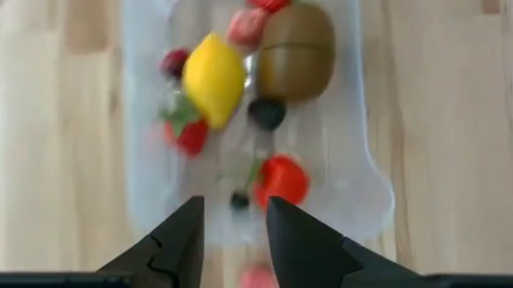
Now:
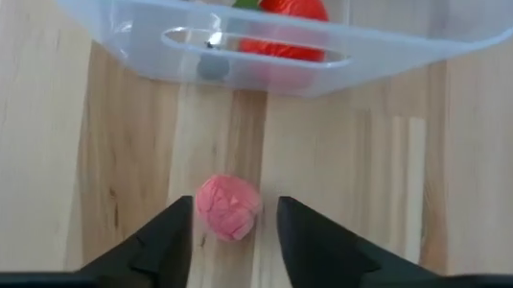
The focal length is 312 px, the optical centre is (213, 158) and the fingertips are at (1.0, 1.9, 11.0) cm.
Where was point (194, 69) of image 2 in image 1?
[229, 204]
